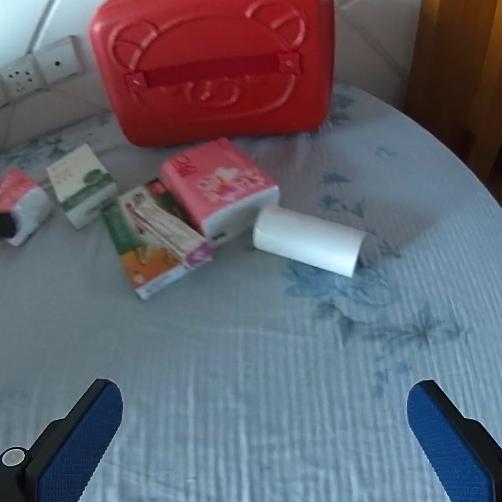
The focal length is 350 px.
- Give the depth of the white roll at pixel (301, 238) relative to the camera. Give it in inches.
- 12.3 in
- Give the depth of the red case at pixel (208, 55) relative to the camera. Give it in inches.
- 12.8 in
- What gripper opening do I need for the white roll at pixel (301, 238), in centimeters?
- 4.3 cm
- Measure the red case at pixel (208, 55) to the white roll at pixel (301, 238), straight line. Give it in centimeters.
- 23.6 cm
